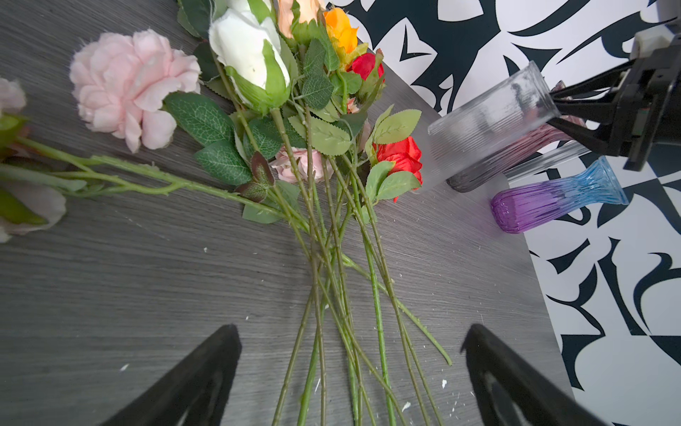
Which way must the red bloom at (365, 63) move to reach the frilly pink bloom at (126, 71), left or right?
left
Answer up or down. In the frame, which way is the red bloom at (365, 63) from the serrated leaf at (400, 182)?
up
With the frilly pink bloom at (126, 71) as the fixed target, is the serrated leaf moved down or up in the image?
up
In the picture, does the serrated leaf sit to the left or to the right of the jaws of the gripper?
right
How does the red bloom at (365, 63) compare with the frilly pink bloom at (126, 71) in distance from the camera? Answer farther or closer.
farther
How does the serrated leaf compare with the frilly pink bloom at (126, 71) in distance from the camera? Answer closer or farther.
farther
